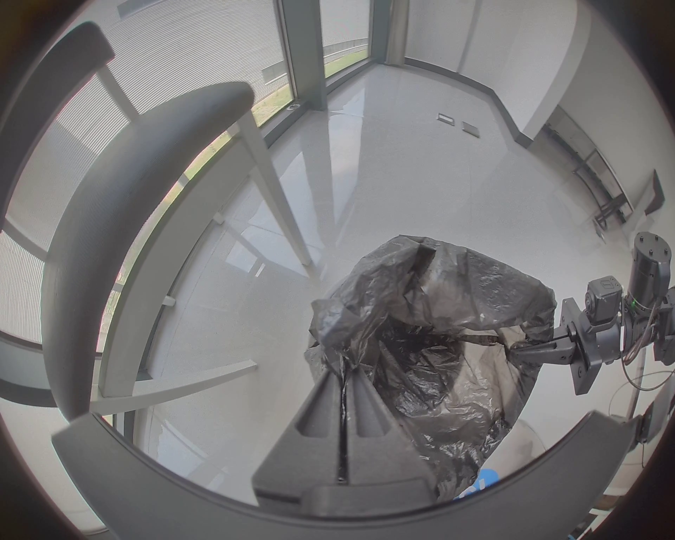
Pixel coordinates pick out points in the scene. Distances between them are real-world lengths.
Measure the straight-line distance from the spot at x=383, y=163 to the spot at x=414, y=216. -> Roughly 27.5 centimetres.
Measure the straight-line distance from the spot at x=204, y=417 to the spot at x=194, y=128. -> Roughly 68.6 centimetres.
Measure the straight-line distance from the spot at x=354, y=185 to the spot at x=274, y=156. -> Roughly 39.7 centimetres.
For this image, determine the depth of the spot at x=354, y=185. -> Roughly 62.0 centimetres.
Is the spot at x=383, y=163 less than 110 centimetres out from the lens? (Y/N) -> Y.
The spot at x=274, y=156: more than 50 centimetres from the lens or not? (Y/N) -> Y.
